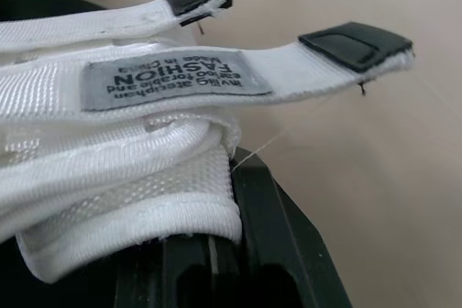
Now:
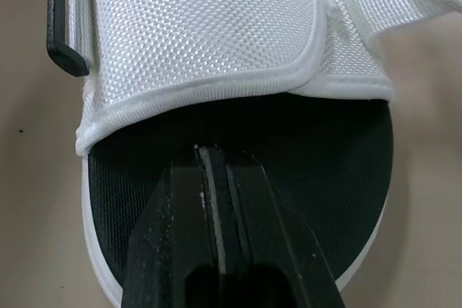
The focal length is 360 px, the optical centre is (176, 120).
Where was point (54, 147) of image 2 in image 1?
out of view
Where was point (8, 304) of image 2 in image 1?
out of view
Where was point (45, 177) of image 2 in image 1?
out of view
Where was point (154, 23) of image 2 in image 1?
out of view
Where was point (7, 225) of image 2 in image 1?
out of view
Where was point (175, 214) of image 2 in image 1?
on the gripper
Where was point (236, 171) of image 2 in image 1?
on the gripper
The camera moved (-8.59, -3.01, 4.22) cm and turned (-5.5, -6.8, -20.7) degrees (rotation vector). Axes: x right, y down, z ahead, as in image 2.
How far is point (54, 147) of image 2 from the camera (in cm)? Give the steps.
Same point in image 1: out of view, so can't triangulate
Depth ~ 12.4 cm
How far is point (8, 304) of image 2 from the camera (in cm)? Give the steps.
Same point in image 1: out of view, so can't triangulate
Depth ~ 9.4 cm
